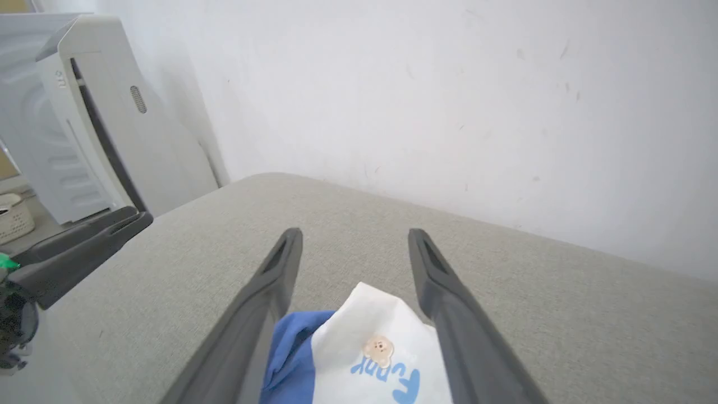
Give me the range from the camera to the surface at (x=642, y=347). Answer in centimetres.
25
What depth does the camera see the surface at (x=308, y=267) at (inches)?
14
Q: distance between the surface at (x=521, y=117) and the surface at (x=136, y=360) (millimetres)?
635
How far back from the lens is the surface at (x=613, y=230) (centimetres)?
48
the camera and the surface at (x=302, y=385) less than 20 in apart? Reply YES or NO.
YES.
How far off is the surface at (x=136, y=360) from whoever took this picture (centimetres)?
27
